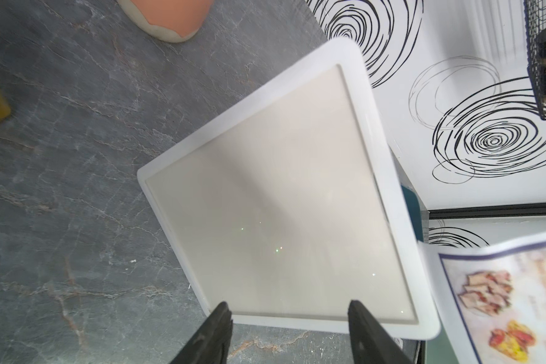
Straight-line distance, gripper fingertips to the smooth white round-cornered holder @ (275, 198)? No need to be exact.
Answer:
around 0.06 m
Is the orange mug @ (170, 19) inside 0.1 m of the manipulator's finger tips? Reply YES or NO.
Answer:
NO
